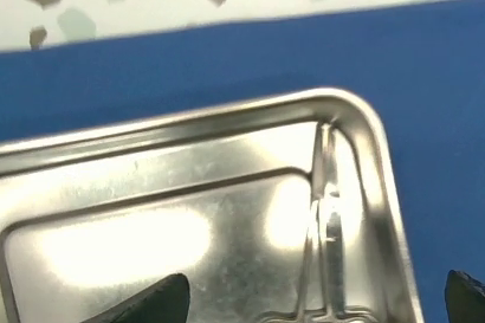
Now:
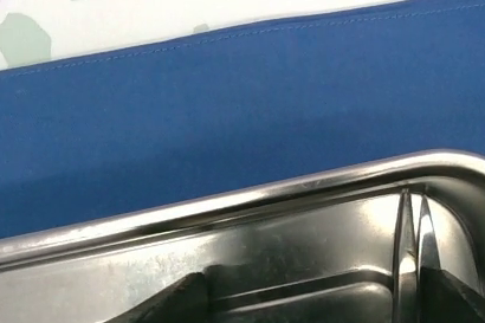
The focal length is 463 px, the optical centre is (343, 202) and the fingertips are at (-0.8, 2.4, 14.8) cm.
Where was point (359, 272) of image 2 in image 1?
[287, 168]
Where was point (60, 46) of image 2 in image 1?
[102, 30]
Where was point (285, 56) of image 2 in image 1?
[242, 41]
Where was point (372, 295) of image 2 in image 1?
[295, 181]
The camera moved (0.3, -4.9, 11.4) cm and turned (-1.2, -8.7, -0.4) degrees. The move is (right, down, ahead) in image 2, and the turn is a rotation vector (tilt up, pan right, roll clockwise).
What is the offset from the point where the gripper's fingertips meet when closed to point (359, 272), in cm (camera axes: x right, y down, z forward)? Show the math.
Match in image 1: (287, 168)
Lens distortion: small
Corrected for the turn = (287, 168) rotated by (1.2, 8.7, 0.4) degrees = (358, 158)
Disparity in y = 158 − 272 = -114 px
Pixels from centre = 158 − 202 = -44 px
Depth = (focal length × move down − pixels from centre × move ahead) / disparity = (463 × (-4.9) − (-44) × 11.4) / (-114) = (-2268.7 − (-501.6)) / (-114) = -1767.1 / (-114) = 15.5 cm
Right of the camera = (x − centre x) × depth / focal length = (359 − 343) × 15.5 / 463 = 0.5 cm
Down from the camera = (y − centre y) × depth / focal length = (272 − 202) × 15.5 / 463 = 2.3 cm
From the fingertips = (right, down, depth) − fingertips = (0.5, 2.3, 15.5) − (-0.8, 2.4, 14.8) = (1.3, -0.1, 0.7) cm
Between the fingers? maybe
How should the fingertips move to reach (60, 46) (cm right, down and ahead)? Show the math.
Match in image 1: (102, 30)
Lens distortion: small
Corrected for the turn = (102, 30) rotated by (1.2, 8.7, 0.4) degrees = (185, 29)
Disparity in x = 185 − 60 = 125 px
Pixels from centre = 185 − 343 = -158 px
Depth = (focal length × move right − pixels from centre × move ahead) / disparity = (463 × 0.3 − (-158) × 11.4) / 125 = (138.9 − (-1801.2)) / 125 = 1940.1 / 125 = 15.5 cm
Right of the camera = (x − centre x) × depth / focal length = (60 − 343) × 15.5 / 463 = -9.5 cm
Down from the camera = (y − centre y) × depth / focal length = (46 − 202) × 15.5 / 463 = -5.2 cm
From the fingertips = (right, down, depth) − fingertips = (-9.5, -5.2, 15.5) − (-0.8, 2.4, 14.8) = (-8.7, -7.6, 0.7) cm
Between the fingers? no
